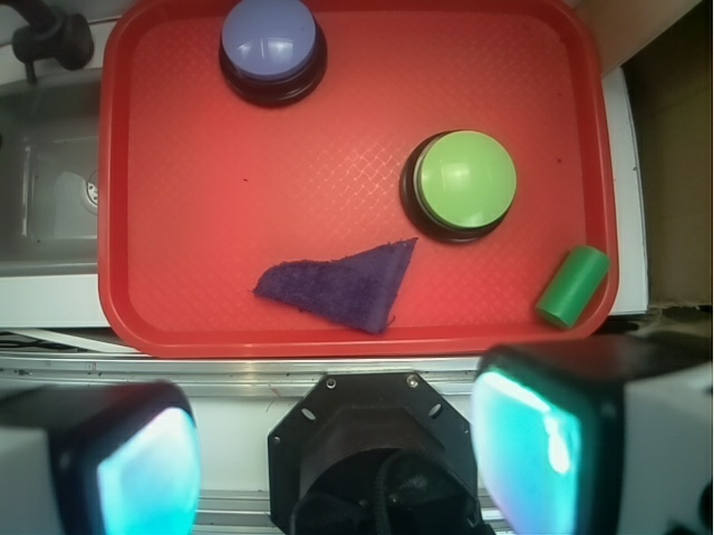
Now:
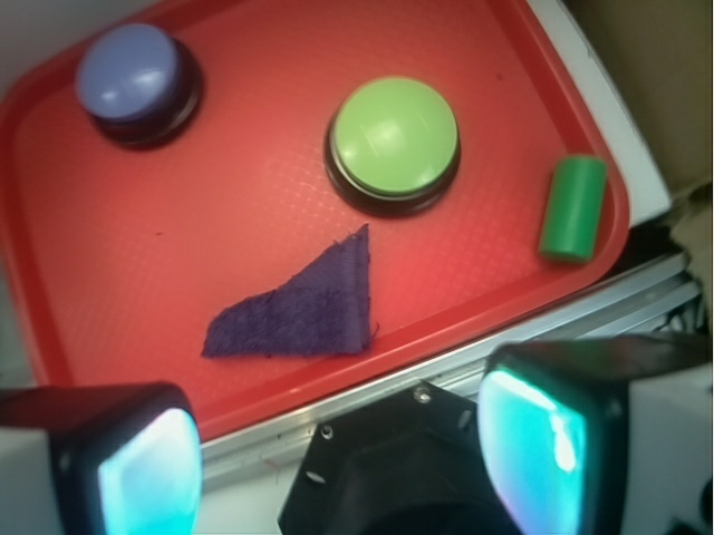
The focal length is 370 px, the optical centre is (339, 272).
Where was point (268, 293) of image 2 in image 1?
[319, 262]
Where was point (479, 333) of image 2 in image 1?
[466, 352]
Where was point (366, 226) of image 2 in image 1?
[415, 239]
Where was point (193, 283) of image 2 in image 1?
[260, 231]
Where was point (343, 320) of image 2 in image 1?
[370, 304]
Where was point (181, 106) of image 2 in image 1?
[302, 82]
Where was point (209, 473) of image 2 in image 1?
[222, 384]
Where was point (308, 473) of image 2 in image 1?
[303, 409]
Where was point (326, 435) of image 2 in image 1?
[329, 385]
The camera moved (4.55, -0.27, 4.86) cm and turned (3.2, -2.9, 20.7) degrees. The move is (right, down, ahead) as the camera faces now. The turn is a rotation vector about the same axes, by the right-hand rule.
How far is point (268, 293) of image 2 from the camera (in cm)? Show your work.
In image 1: (319, 262)
Lens distortion: small
With the camera's turn undone = (319, 262) rotated by (-3.2, 2.9, -20.7) degrees = (339, 287)
Parallax in x = 339 − 268 = 71 px
Pixels from centre = 339 − 339 = 0 px
Depth = (focal length × move right − pixels from centre × move ahead) ÷ parallax = (370 × 4.55 − 0 × 4.86) ÷ 71 = (1683.5 − 0) ÷ 71 = 1683.5 ÷ 71 = 23.7 cm
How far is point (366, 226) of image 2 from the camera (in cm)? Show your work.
In image 1: (415, 239)
Lens distortion: small
With the camera's turn undone = (415, 239) rotated by (-3.2, 2.9, -20.7) degrees = (421, 231)
Parallax in x = 421 − 366 = 55 px
Pixels from centre = 421 − 339 = 82 px
Depth = (focal length × move right − pixels from centre × move ahead) ÷ parallax = (370 × 4.55 − 82 × 4.86) ÷ 55 = (1683.5 − 398.52) ÷ 55 = 1284.98 ÷ 55 = 23.4 cm
